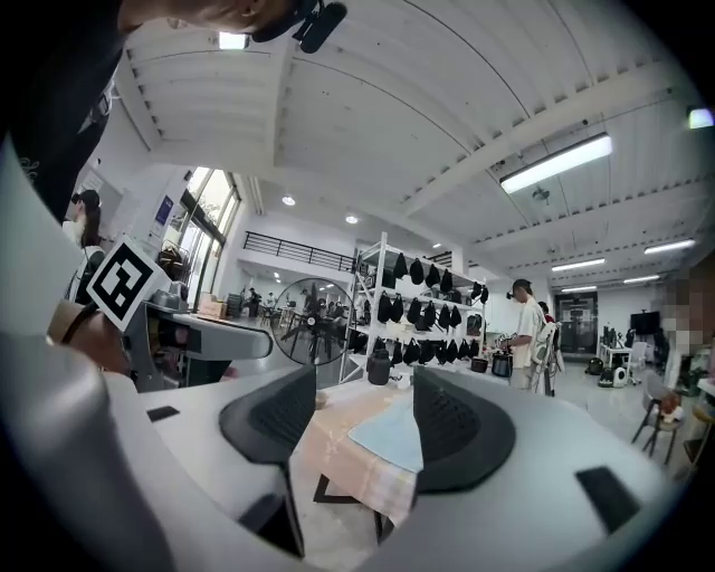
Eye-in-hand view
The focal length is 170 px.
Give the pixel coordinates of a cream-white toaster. not in view
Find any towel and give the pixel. <391, 435>
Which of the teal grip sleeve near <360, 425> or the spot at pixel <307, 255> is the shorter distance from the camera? not in view
